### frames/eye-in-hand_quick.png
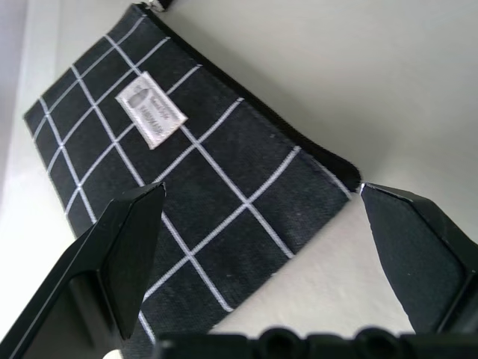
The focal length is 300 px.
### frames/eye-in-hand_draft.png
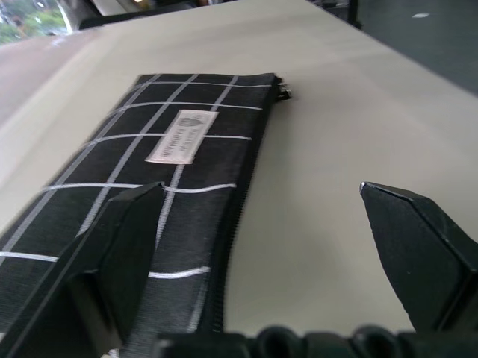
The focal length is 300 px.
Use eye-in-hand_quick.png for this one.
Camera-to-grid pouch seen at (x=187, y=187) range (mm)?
152mm
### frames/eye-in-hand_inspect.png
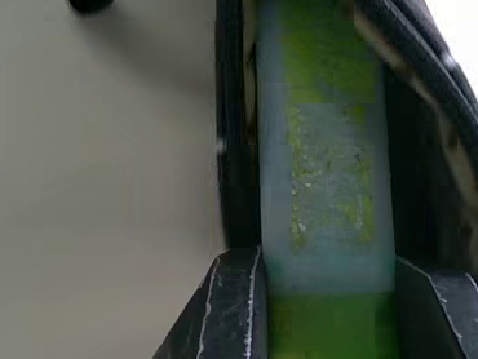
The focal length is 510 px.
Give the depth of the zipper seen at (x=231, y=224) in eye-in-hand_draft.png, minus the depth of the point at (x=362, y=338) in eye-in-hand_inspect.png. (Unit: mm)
53mm
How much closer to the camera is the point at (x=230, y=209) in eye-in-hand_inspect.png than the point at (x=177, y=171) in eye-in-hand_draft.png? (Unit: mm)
66mm
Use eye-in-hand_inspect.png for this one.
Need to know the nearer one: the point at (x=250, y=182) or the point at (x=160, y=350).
the point at (x=160, y=350)
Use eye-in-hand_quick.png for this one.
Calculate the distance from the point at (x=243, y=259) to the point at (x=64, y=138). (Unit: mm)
158mm
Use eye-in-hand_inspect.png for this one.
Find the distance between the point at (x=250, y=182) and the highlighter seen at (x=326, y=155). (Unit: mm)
15mm
